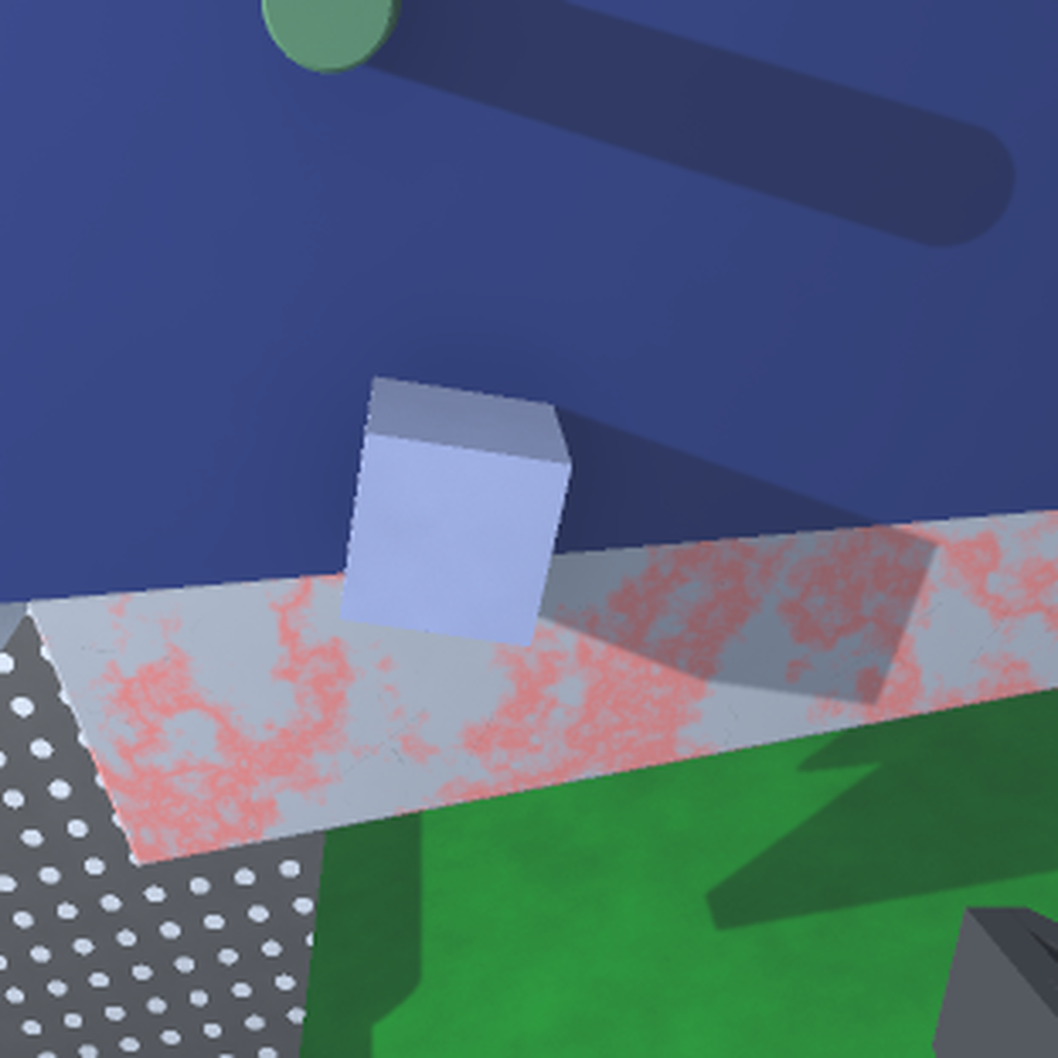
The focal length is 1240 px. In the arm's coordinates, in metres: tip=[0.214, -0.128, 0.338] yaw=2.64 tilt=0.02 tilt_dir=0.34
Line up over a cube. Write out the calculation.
Cube: at (454, 511)
Going straight down, the gripper lands at: (421, 235)
Offset right in the image ≈ 0.010 m
Offset up in the image ≈ -0.068 m
Image right, in the arm's axes = (cos(yaw), sin(yaw)) = (cos(2.64), sin(2.64)) = (-0.877, 0.481)
Image up, in the arm's axes = (-sin(yaw), cos(yaw)) = (-0.481, -0.877)
Move = offset right × image right + offset up × image up = 0.010 × (-0.877, 0.481) + (-0.068) × (-0.481, -0.877) = (0.024, 0.064) m
Target = tip + move = (0.214, -0.128) + (0.024, 0.064) = (0.238, -0.064) m
Length of the move = √(0.024² + 0.064²) = 0.068 m
Lined up before the move (within 0.02 m)? 0.068 ≥ 0.02, so no
